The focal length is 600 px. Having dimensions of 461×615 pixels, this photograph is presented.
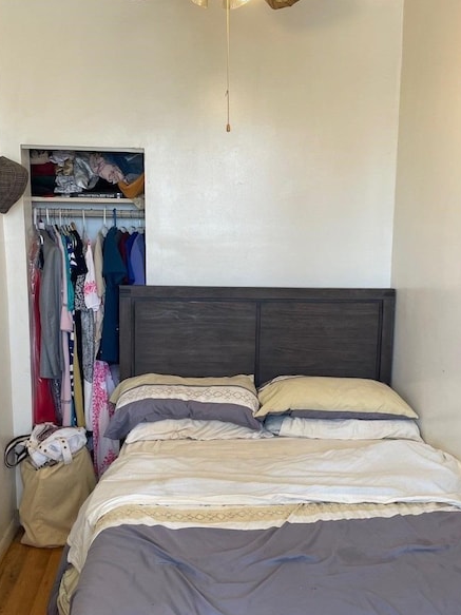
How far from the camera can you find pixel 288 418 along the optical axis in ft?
9.41

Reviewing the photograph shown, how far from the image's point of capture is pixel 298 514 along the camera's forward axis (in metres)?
2.06

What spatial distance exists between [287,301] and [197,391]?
74 centimetres

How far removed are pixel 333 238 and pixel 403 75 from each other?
91 centimetres

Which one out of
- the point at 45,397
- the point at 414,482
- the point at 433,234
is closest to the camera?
the point at 414,482

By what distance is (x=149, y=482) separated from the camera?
2.21 meters

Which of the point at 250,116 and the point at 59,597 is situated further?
the point at 250,116

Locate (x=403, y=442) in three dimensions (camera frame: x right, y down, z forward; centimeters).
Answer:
(75, 58, 257)

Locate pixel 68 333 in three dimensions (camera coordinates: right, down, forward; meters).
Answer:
(-0.88, 0.15, 3.30)

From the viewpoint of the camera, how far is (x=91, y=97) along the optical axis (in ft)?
10.3

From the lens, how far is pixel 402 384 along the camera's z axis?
10.3 ft

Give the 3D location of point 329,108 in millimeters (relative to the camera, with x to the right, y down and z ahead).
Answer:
(525, -1051, 3228)

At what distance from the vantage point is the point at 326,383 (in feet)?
9.68

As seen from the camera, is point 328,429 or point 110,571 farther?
point 328,429

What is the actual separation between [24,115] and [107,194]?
0.57 m

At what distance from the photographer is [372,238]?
331 cm

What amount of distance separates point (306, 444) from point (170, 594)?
118 centimetres

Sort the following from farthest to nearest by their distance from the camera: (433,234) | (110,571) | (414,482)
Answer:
(433,234) > (414,482) > (110,571)

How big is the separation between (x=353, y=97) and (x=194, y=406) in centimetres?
183

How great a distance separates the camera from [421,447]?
99.4 inches

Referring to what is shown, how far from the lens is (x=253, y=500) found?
84.2 inches

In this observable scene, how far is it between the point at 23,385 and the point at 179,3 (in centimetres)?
214

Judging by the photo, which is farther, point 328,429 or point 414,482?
point 328,429
